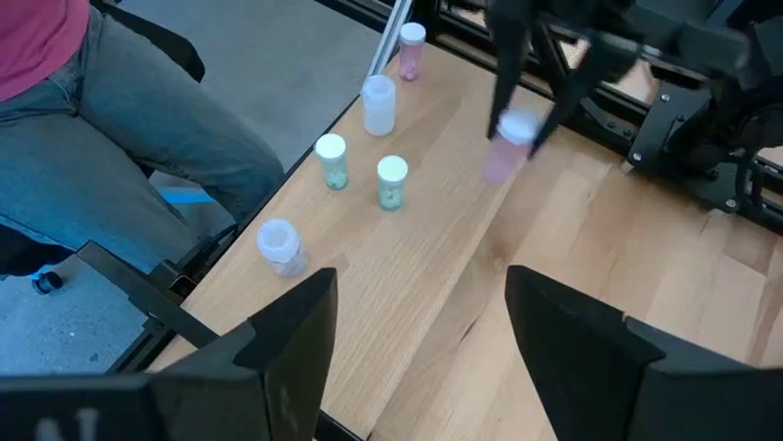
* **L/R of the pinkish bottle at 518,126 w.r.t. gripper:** right
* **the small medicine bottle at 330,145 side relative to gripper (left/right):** left
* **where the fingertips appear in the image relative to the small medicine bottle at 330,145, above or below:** below
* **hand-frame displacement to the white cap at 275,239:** left by 10.5 cm / down by 6.8 cm / forward by 18.8 cm
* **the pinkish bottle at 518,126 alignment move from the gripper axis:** right by 6.9 cm / up by 2.2 cm
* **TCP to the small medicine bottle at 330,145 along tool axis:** 25.2 cm
